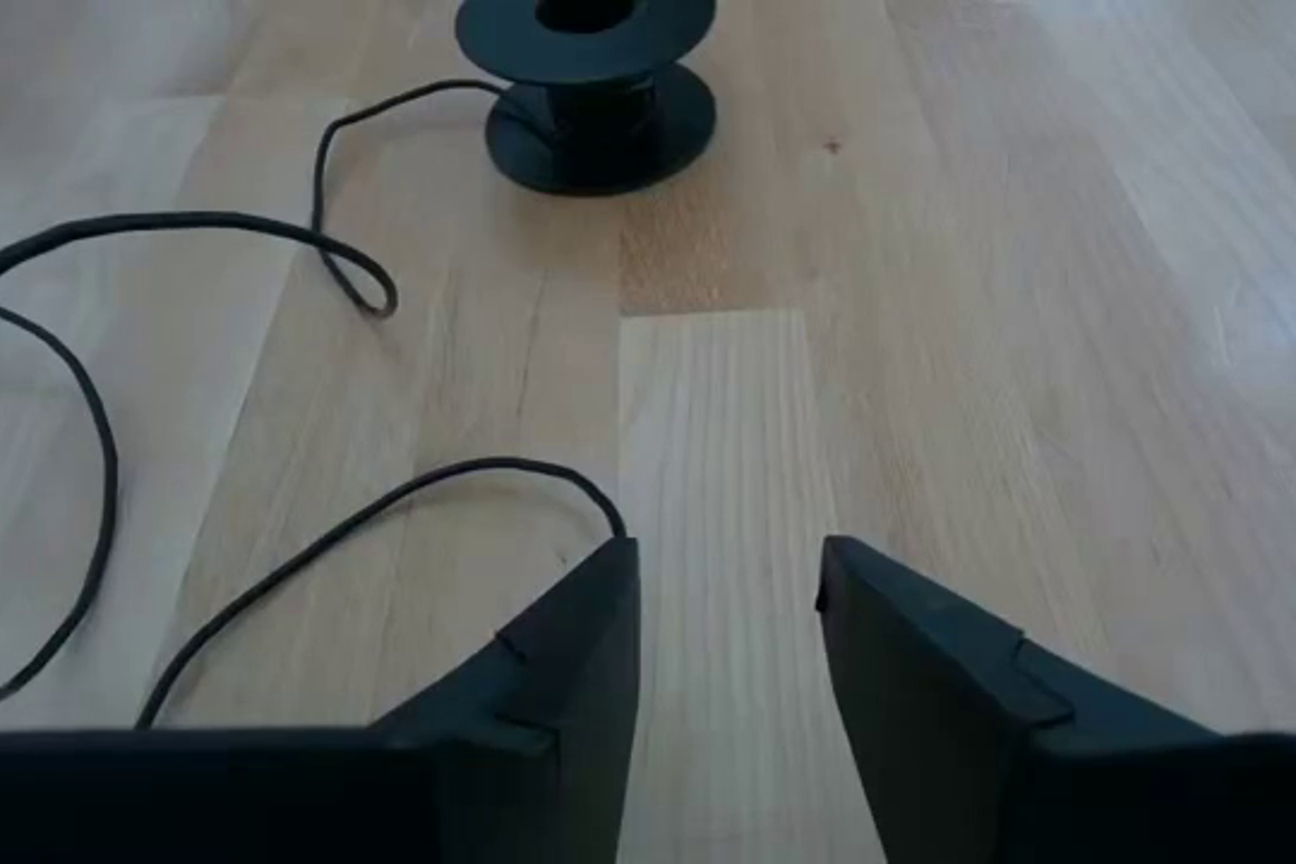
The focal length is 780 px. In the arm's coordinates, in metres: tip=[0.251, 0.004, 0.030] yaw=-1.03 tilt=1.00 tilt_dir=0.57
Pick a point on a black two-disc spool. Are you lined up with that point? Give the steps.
Black two-disc spool: at (584, 51)
Spot straight below the gripper: (727, 671)
Gap right in the picture ≈ -0.030 m
Gap up in the picture ≈ 0.144 m
Picture right, in the arm's axes = (cos(yaw), sin(yaw)) = (cos(-1.03), sin(-1.03)) = (0.515, -0.857)
Picture up, in the arm's axes = (-sin(yaw), cos(yaw)) = (0.857, 0.515)
Move = gap right × picture right + gap up × picture up = -0.030 × (0.515, -0.857) + 0.144 × (0.857, 0.515) = (0.108, 0.100) m
New position = tip + move = (0.251, 0.004) + (0.108, 0.100) = (0.359, 0.104) m
Distance to move = √(0.108² + 0.100²) = 0.147 m
Lined up (within 0.02 m)? 0.147 ≥ 0.02, so no
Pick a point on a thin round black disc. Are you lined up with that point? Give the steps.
Thin round black disc: at (615, 169)
Spot straight below the gripper: (727, 671)
Gap right in the picture ≈ -0.025 m
Gap up in the picture ≈ 0.140 m
Picture right, in the arm's axes = (cos(yaw), sin(yaw)) = (cos(-1.03), sin(-1.03)) = (0.515, -0.857)
Picture up, in the arm's axes = (-sin(yaw), cos(yaw)) = (0.857, 0.515)
Move = gap right × picture right + gap up × picture up = -0.025 × (0.515, -0.857) + 0.140 × (0.857, 0.515) = (0.107, 0.094) m
New position = tip + move = (0.251, 0.004) + (0.107, 0.094) = (0.358, 0.098) m
Distance to move = √(0.107² + 0.094²) = 0.142 m
Lined up (within 0.02 m)? 0.142 ≥ 0.02, so no
